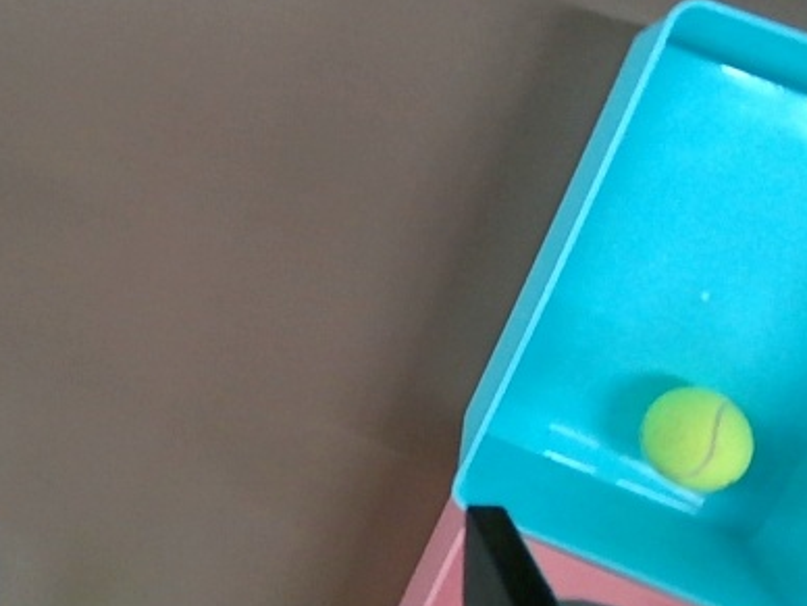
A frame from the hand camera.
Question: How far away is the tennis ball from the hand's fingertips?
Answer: 432 millimeters.

